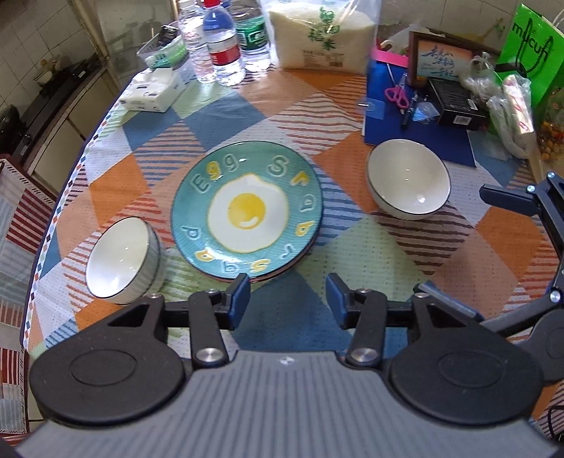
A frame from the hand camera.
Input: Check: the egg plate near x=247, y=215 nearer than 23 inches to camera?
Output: Yes.
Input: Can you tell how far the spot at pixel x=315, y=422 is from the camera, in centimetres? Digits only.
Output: 3.9
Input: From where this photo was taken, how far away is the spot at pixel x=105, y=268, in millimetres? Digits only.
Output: 296
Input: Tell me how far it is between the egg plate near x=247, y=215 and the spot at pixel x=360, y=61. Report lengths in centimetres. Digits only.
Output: 38.5
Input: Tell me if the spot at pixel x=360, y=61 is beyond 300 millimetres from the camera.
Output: Yes.
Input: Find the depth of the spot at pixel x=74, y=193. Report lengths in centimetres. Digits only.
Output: 43.4
